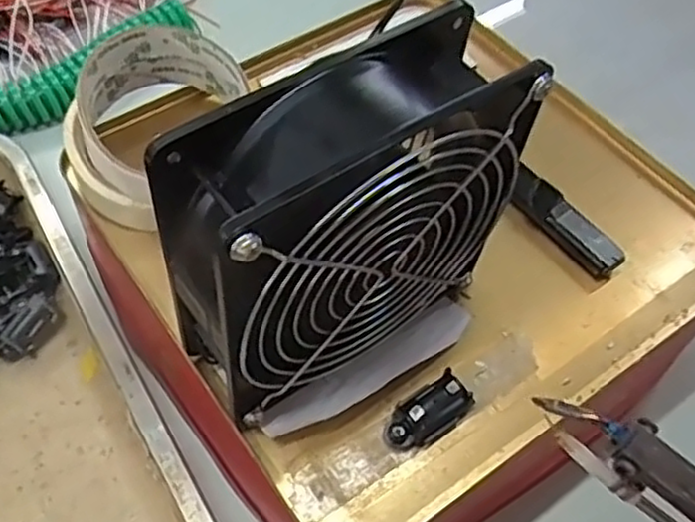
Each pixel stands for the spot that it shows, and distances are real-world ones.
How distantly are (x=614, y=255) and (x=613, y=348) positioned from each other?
4.0 cm

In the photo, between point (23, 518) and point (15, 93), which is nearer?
point (23, 518)

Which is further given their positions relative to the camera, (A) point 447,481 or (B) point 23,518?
(B) point 23,518

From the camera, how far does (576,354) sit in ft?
0.977

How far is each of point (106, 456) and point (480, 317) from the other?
0.581 ft

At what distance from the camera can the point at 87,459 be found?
32.1 centimetres

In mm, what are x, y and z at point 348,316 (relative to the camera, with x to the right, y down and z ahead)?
(0, 19, 253)

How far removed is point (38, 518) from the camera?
305 mm

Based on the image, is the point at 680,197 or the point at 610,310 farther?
the point at 680,197

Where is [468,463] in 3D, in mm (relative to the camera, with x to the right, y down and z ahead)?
(45, 75, 271)

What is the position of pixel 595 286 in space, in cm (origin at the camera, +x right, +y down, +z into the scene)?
(10.6, 1.1, 32.0)

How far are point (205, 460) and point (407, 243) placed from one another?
0.151m

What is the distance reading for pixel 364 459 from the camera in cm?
26.9

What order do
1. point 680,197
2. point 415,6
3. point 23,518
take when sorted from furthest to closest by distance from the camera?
point 415,6
point 680,197
point 23,518

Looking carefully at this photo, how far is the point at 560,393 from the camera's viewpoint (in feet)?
0.960

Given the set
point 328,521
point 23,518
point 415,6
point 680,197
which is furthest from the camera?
point 415,6

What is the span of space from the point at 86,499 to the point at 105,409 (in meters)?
0.042

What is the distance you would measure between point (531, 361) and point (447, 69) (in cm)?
12.6

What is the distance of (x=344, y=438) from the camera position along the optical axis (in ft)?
0.897

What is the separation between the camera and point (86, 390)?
1.111 feet

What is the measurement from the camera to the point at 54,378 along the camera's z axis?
34.1 cm

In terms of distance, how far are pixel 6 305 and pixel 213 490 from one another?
0.450 feet

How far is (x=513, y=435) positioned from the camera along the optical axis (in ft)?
0.917
